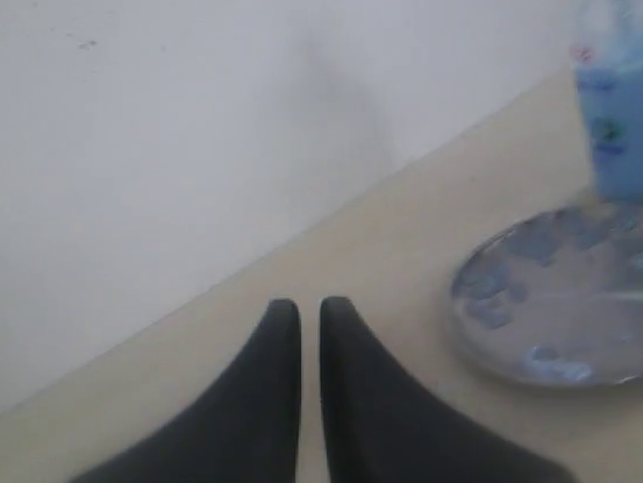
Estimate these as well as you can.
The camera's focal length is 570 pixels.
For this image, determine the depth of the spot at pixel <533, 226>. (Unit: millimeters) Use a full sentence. By my estimate, the spot at pixel <533, 226> is 541 mm from the camera.
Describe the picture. A dark two-fingered gripper points over a beige surface beside a white wall, with a blue-patterned plate and a blue and white container at the right.
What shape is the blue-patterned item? Round
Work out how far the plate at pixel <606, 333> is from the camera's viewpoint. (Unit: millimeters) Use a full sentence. The camera is separated from the plate at pixel <606, 333> by 422 mm.
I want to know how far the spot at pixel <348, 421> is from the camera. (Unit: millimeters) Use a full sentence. In camera coordinates, the spot at pixel <348, 421> has a depth of 70 mm.
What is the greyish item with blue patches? A plate
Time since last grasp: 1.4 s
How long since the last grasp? The last grasp was 1.4 s ago.
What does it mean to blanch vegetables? Boil briefly, then chill quickly
